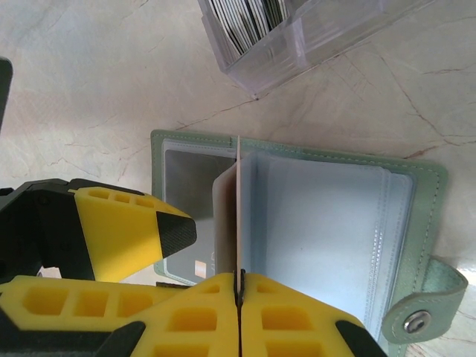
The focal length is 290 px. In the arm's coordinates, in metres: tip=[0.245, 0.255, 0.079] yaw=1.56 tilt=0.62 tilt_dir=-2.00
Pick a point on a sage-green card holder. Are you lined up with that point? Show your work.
Sage-green card holder: pixel (339, 226)
Going straight down, the gripper lands at: (312, 223)
Offset right in the picture ~ 0.013 m
Offset up in the picture ~ 0.000 m
Picture right, in the arm's axes = (cos(yaw), sin(yaw)) = (cos(1.56), sin(1.56)) = (0.011, 1.000)
Picture up, in the arm's axes = (-sin(yaw), cos(yaw)) = (-1.000, 0.011)
Move = offset right * picture right + offset up * picture up = 0.013 * (0.011, 1.000) + 0.000 * (-1.000, 0.011) = (0.000, 0.013) m
New position = tip + move = (0.245, 0.255) + (0.000, 0.013) = (0.245, 0.268) m
Distance to move = sqrt(0.000**2 + 0.013**2) = 0.013 m
Lined up (within 0.02 m)? 0.013 < 0.02, so yes
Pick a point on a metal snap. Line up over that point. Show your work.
Metal snap: pixel (417, 323)
Going straight down, the gripper lands at: (312, 223)
Offset right in the picture ~ 0.049 m
Offset up in the picture ~ -0.022 m
Picture right, in the arm's axes = (cos(yaw), sin(yaw)) = (cos(1.56), sin(1.56)) = (0.011, 1.000)
Picture up, in the arm's axes = (-sin(yaw), cos(yaw)) = (-1.000, 0.011)
Move = offset right * picture right + offset up * picture up = 0.049 * (0.011, 1.000) + (-0.022) * (-1.000, 0.011) = (0.023, 0.049) m
New position = tip + move = (0.245, 0.255) + (0.023, 0.049) = (0.268, 0.304) m
Distance to move = sqrt(0.023**2 + 0.049**2) = 0.054 m
Lined up to begin with (within 0.02 m)? 0.054 >= 0.02, so no
